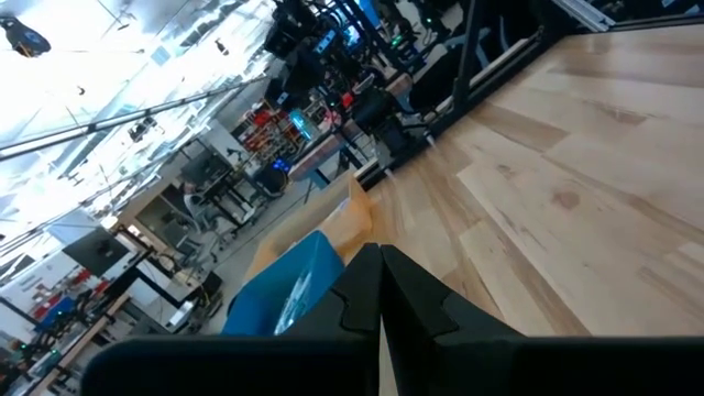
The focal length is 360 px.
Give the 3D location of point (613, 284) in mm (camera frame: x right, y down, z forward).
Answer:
(184, 59, 250)

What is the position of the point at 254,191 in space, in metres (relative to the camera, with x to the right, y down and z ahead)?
(-1.506, -0.141, 5.399)

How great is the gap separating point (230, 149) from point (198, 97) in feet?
2.64

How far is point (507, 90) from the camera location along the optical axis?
656mm

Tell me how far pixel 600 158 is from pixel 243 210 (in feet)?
17.79

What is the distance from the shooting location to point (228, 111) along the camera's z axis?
4960mm

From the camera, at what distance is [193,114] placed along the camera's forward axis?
189.57 inches

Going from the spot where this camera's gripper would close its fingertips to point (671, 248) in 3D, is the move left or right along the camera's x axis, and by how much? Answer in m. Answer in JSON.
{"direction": "right", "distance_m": 0.206}

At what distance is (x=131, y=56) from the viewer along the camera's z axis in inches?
169.46

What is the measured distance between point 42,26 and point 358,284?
4.75 metres

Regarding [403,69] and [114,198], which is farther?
[114,198]

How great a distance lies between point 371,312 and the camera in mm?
64

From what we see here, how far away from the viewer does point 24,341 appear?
3.29 metres

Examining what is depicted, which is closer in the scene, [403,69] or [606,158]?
[606,158]

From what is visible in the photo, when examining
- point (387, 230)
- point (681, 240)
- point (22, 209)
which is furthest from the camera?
point (22, 209)

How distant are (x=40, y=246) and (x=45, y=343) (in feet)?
4.33

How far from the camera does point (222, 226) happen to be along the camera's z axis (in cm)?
532.6

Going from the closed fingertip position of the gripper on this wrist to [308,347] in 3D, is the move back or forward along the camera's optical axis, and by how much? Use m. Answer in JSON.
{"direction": "back", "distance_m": 0.075}

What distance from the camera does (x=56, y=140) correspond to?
374.7cm

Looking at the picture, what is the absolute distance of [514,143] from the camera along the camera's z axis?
495 mm

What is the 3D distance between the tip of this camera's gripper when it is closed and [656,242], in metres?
0.25

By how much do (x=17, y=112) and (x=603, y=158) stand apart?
4791mm

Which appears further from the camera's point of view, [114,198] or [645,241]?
[114,198]

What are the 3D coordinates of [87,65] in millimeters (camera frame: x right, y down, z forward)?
(-2946, -1501, 3893)

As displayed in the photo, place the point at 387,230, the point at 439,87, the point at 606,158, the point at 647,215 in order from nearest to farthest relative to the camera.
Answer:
the point at 647,215, the point at 606,158, the point at 387,230, the point at 439,87

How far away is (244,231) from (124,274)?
82.44 inches

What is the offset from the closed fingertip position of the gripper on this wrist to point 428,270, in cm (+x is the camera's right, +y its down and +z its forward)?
(7.6, 6.1, 30.3)
